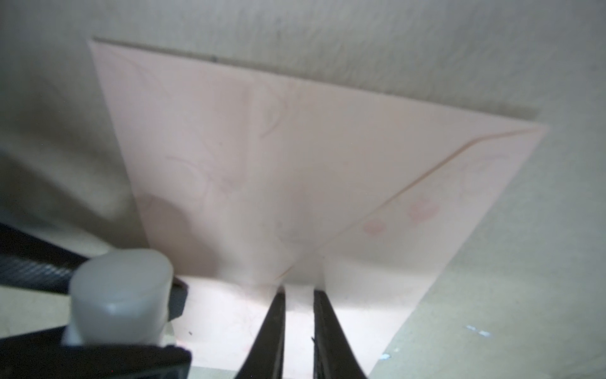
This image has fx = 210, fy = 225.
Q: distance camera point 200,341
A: 11.3 cm
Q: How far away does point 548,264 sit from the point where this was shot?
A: 7.4 cm
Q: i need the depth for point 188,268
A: 8.3 cm
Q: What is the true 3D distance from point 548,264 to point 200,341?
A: 15.3 cm
